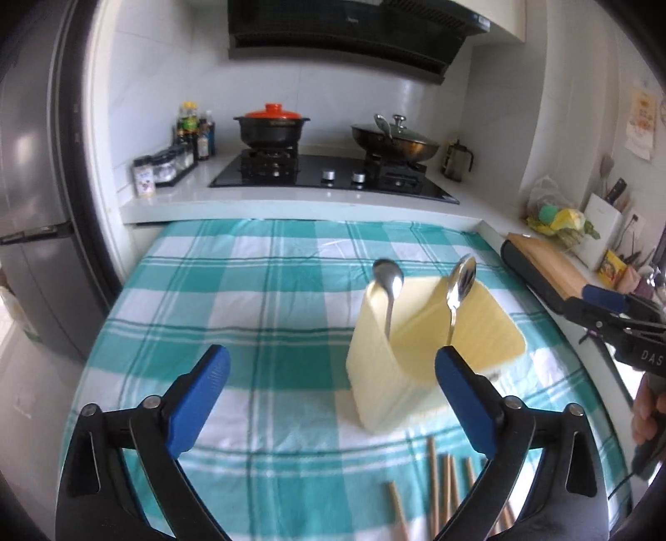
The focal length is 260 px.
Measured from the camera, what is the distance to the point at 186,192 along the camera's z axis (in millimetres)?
577

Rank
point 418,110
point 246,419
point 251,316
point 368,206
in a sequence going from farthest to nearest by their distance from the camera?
point 418,110 → point 368,206 → point 251,316 → point 246,419

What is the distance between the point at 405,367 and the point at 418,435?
0.095 m

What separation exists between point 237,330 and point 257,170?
552 mm

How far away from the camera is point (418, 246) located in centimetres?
57.7

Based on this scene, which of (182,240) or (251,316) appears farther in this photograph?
(182,240)

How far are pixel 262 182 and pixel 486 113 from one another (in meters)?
0.966

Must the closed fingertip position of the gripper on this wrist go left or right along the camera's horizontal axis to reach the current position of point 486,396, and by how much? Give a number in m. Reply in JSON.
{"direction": "right", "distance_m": 0.054}

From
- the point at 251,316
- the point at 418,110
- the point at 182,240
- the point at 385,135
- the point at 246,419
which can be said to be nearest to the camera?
the point at 246,419

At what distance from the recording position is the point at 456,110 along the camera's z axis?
0.935 meters

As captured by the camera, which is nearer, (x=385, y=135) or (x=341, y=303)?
(x=341, y=303)

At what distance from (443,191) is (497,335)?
679mm

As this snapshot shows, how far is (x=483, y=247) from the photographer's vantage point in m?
0.626

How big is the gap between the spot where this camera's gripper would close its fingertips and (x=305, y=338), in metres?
0.218

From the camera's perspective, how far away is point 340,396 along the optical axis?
277mm

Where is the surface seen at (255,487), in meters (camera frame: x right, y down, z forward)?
(-0.073, 0.205, 0.179)

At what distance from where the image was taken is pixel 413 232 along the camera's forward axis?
61.9 centimetres

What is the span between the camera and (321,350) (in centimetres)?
32.7

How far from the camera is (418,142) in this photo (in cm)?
67.4

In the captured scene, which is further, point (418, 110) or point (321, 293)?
point (418, 110)

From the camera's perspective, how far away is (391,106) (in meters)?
0.923

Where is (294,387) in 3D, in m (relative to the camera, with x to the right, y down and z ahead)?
(-0.042, 0.131, 0.280)

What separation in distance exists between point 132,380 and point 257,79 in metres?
1.083

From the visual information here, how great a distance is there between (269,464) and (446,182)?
1.091 meters

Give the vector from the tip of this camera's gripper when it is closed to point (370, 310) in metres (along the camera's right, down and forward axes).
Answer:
(0.035, -0.003, 0.097)

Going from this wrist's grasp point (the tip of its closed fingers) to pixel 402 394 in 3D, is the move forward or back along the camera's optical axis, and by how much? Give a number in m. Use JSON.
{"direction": "forward", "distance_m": 0.049}

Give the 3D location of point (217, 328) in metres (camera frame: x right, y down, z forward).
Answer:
(-0.159, 0.074, 0.331)
